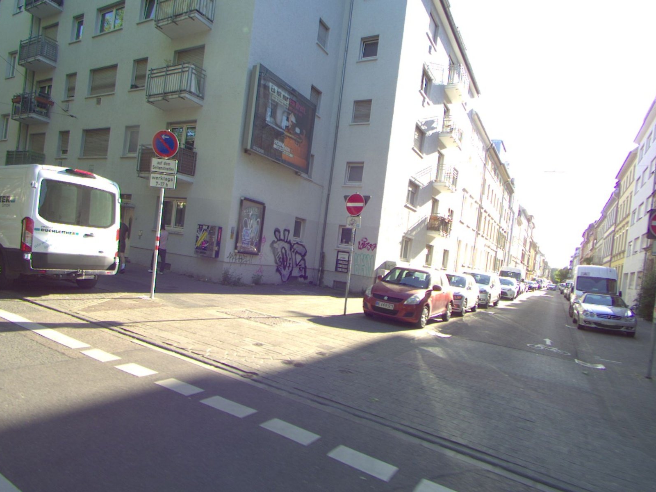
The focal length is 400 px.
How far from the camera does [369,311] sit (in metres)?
10.6

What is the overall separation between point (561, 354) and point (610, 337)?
618 cm

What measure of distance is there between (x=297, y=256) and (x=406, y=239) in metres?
6.45

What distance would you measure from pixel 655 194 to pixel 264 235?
28.0m

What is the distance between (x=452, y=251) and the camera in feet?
96.4

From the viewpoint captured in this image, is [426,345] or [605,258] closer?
[426,345]

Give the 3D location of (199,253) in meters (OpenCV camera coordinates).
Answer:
(-4.41, 0.26, 13.70)

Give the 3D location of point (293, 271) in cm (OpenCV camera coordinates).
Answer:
(-148, 103, 1711)

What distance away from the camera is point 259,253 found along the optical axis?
48.9ft

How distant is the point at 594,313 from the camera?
14895 millimetres

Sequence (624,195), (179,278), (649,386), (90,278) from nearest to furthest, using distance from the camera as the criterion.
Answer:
(649,386) < (90,278) < (179,278) < (624,195)

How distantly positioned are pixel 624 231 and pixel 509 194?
15.4 metres

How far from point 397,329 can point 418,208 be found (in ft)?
41.7

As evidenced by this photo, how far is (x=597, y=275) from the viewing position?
69.2 ft

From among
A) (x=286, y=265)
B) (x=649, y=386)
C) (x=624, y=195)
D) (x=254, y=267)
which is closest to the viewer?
(x=649, y=386)

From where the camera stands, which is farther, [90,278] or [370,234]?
[370,234]

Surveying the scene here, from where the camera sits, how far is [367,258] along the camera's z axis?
17429 millimetres

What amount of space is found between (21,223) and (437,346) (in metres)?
8.43

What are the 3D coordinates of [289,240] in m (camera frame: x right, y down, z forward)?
(-1.60, -0.21, 16.67)

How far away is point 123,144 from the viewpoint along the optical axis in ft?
55.0

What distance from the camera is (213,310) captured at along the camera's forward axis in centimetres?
877

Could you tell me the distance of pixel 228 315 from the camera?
8.41m

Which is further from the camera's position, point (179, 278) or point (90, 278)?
point (179, 278)
